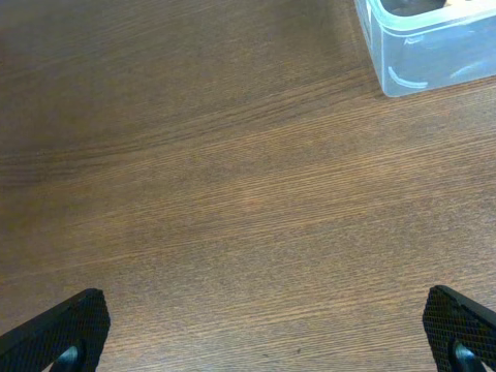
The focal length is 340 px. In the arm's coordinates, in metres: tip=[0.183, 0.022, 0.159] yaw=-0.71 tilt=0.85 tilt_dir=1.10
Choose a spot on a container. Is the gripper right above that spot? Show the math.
Container: at (450, 45)
Spot straight below the gripper: (325, 311)
Error right in the image ≈ 0.099 m
Error up in the image ≈ 0.171 m
Image right, in the arm's axes = (cos(yaw), sin(yaw)) = (cos(-0.71), sin(-0.71)) = (0.758, -0.652)
Image up, in the arm's axes = (-sin(yaw), cos(yaw)) = (0.652, 0.758)
Move = error right × image right + error up × image up = 0.099 × (0.758, -0.652) + 0.171 × (0.652, 0.758) = (0.187, 0.065) m
New position = tip + move = (0.183, 0.022) + (0.187, 0.065) = (0.370, 0.087) m
Length of the move = √(0.187² + 0.065²) = 0.198 m
Lined up (within 0.02 m)? 0.198 ≥ 0.02, so no
